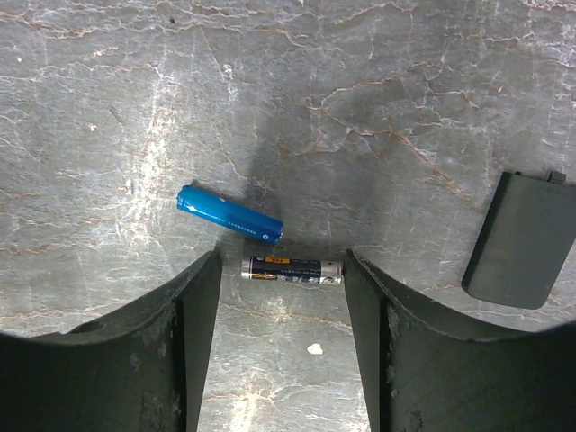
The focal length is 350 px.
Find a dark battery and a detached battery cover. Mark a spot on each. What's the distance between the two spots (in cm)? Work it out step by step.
Dark battery: at (256, 267), depth: about 14.7 cm
Detached battery cover: at (526, 238), depth: about 14.6 cm
Difference across the image: about 11.4 cm
Depth difference = 14.7 - 14.6 = 0.1 cm
Total distance = sqrt(difference across the image^2 + depth difference^2) = sqrt(11.4^2 + 0.1^2) = 11.4 cm
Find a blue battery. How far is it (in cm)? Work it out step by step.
Position in the image: (194, 202)
Edge pixels: (179, 195), (281, 235)
Size in the image = sqrt((281 - 179)^2 + (235 - 195)^2) = 110 px
Real size: about 4.3 cm
Distance from the camera = focal length * real size / size in the image = 350 * 4.3 / 110 = 13.7 cm
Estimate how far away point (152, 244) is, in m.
0.15
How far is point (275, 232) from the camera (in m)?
0.14
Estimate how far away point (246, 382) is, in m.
0.17
